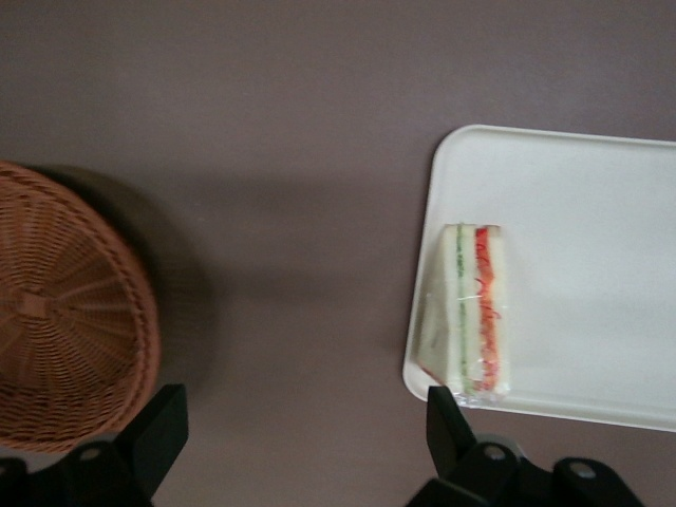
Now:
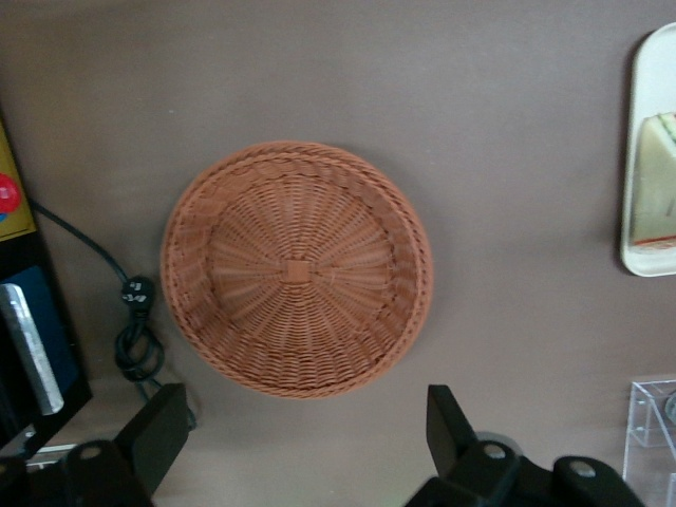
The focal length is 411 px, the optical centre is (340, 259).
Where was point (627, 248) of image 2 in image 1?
[408, 364]
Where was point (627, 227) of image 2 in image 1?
[410, 340]
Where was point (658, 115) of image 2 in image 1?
[459, 225]
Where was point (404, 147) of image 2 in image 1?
[170, 193]
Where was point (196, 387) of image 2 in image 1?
out of view
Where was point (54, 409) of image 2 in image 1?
out of view
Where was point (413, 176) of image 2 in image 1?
[179, 229]
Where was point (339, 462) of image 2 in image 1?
out of view
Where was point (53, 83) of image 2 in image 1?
out of view
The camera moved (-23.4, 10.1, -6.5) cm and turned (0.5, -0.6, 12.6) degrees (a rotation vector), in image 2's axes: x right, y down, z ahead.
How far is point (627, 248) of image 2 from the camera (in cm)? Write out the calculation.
Match in image 1: (408, 364)
Lens distortion: small
Corrected for the turn = (408, 364) rotated by (-0.5, 0.6, -12.6) degrees = (434, 350)
Parallax in x = 434 - 627 = -193 px
Pixels from centre = 434 - 340 = 94 px
Depth = (focal length · move right - pixels from centre · move ahead) / parallax = (411 · (-23.4) - 94 · (-6.5)) / (-193) = (-9617.4 - (-611)) / (-193) = -9006.4 / (-193) = 46.7 cm
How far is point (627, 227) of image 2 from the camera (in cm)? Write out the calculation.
Match in image 1: (410, 340)
Lens distortion: small
Corrected for the turn = (410, 340) rotated by (-0.5, 0.6, -12.6) degrees = (431, 326)
Parallax in x = 431 - 627 = -196 px
Pixels from centre = 431 - 340 = 91 px
Depth = (focal length · move right - pixels from centre · move ahead) / parallax = (411 · (-23.4) - 91 · (-6.5)) / (-196) = (-9617.4 - (-591.5)) / (-196) = -9025.9 / (-196) = 46.1 cm
